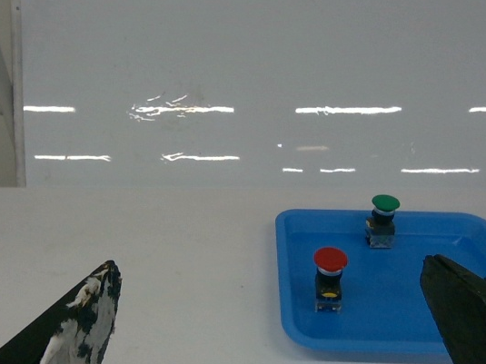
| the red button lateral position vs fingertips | Right by 9.2 cm. |
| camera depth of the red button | 41.1 cm. |
